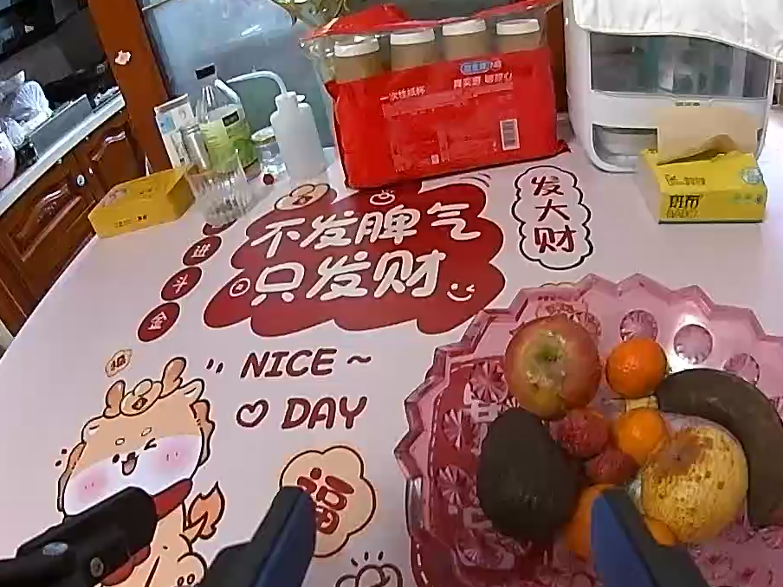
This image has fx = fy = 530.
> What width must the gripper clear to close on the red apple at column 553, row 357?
6.1 centimeters
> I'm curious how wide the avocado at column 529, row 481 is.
5.9 centimeters
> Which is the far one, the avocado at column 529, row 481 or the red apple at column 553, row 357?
the red apple
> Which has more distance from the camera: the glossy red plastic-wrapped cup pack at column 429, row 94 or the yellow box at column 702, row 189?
the glossy red plastic-wrapped cup pack
